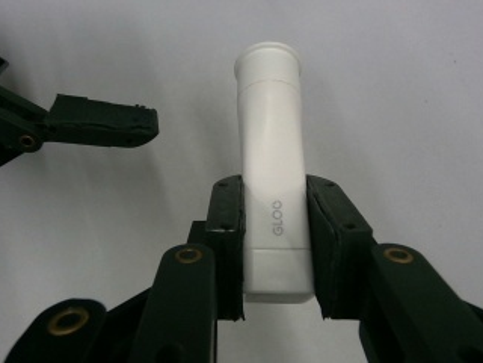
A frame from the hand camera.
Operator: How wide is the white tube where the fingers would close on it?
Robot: 1.6 centimeters
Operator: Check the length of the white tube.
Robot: 7.4 centimeters
